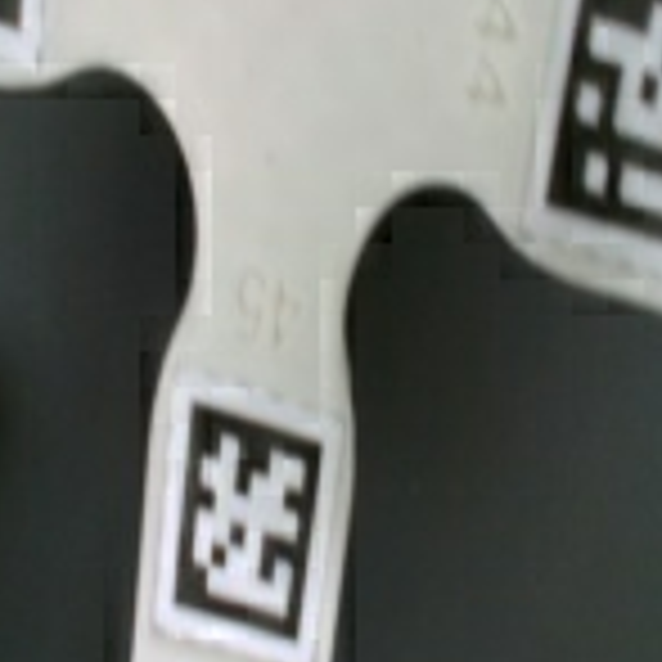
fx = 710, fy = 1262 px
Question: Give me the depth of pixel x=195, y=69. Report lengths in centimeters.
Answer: Pixel x=195, y=69 has a depth from the camera of 9.3 cm.

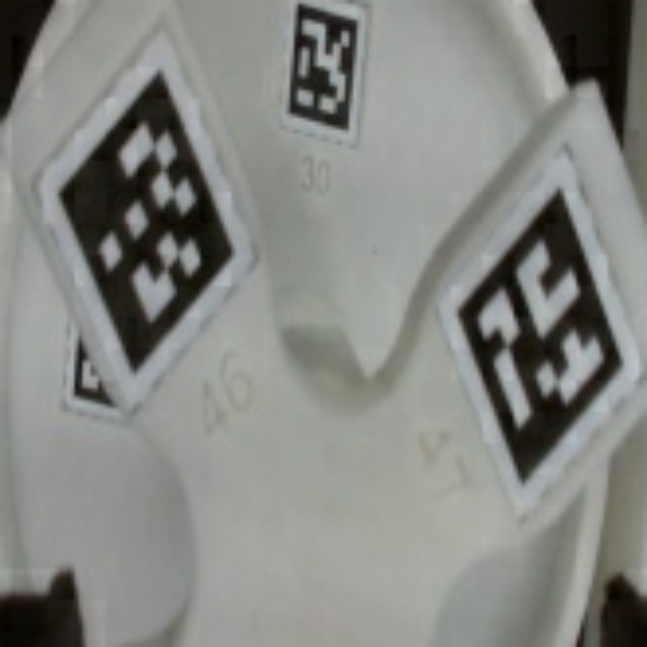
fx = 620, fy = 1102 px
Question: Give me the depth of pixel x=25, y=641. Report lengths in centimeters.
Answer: Pixel x=25, y=641 has a depth from the camera of 7.0 cm.

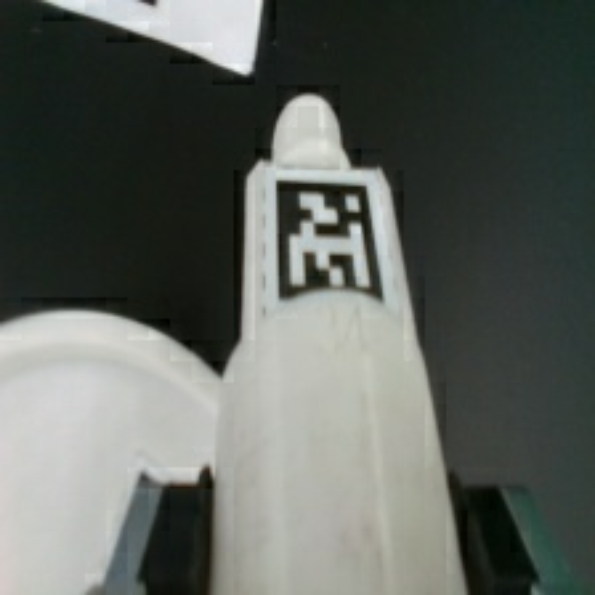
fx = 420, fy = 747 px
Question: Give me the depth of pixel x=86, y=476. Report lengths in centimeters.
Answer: Pixel x=86, y=476 has a depth from the camera of 15.4 cm.

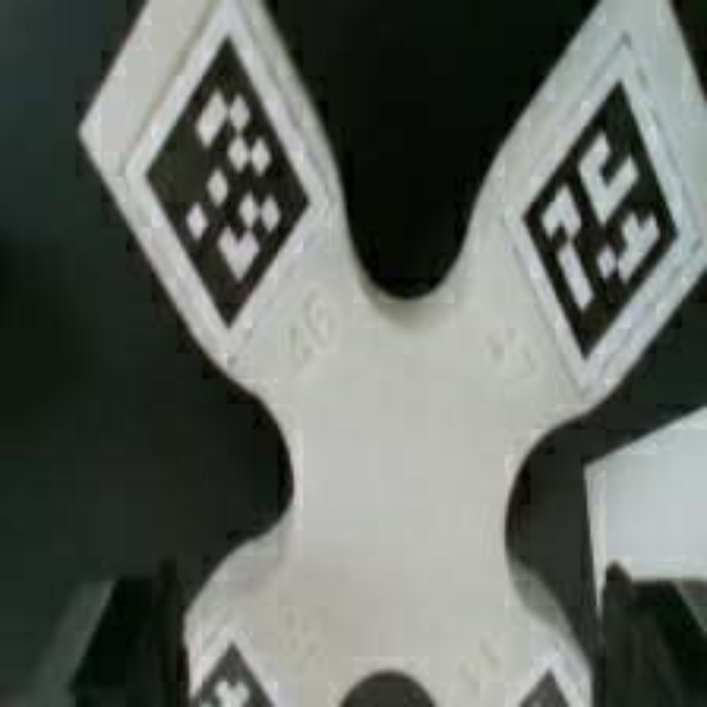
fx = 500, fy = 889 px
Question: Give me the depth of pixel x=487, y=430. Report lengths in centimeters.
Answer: Pixel x=487, y=430 has a depth from the camera of 9.1 cm.

